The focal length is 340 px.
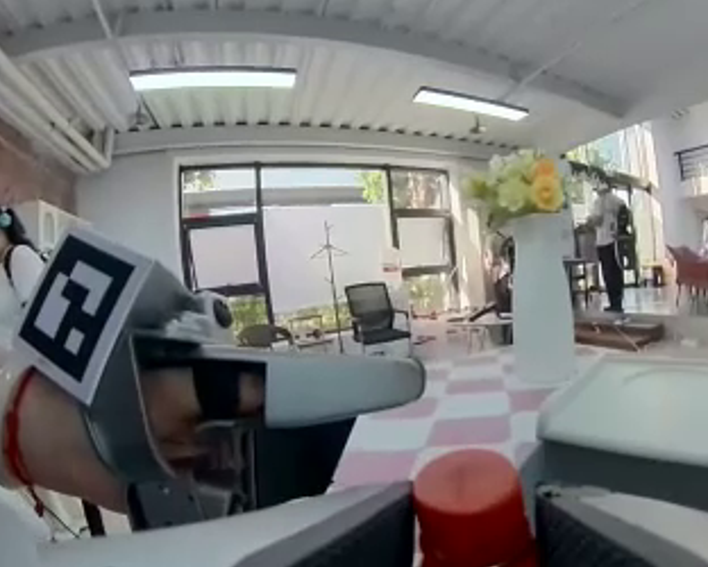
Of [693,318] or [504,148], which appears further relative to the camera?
[504,148]

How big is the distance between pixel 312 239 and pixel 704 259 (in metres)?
5.161

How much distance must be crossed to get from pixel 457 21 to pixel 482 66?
0.487 metres

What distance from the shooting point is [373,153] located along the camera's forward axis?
4.420m

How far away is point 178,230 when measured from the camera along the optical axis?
13.006 feet

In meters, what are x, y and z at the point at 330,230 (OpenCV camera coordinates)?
(-0.304, -0.660, 4.389)

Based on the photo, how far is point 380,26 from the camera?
2.369 metres

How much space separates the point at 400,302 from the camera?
4.192 meters

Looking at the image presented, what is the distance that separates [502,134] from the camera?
13.862 ft

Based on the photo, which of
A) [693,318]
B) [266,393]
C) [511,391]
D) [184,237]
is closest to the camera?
[266,393]

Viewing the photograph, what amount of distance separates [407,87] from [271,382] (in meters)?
3.806

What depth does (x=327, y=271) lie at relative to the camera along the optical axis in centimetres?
438.0

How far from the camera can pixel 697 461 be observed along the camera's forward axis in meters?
0.088

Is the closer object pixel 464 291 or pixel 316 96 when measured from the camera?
pixel 316 96

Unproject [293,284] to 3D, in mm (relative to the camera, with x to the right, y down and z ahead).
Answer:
(-730, 11, 4320)

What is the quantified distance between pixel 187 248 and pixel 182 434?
4.413m

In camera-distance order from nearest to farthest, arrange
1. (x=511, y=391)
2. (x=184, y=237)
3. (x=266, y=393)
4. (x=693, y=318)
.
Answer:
(x=266, y=393), (x=511, y=391), (x=693, y=318), (x=184, y=237)

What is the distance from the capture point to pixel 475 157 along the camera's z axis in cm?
455.6

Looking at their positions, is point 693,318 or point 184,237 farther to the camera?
point 184,237

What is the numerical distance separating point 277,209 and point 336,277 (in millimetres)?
1085

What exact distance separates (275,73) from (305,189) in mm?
1936

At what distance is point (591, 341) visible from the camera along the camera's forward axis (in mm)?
3242

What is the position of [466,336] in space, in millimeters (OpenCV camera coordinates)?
(1412, 684, 4173)
